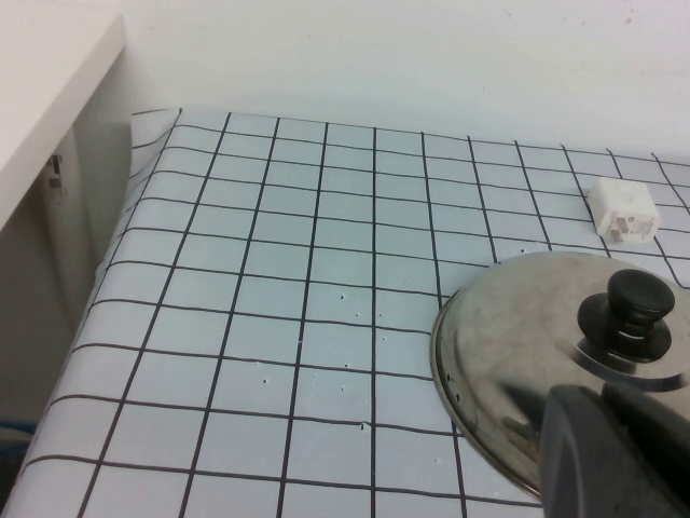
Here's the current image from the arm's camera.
Camera-to-lid @ x=518, y=345 range?

0.386 meters

Camera-to-pixel x=585, y=205 range?

0.576 meters

Camera-to-white ledge @ x=43, y=87 range?

0.498 meters

Camera-to-pixel x=285, y=327 range?

0.420 meters

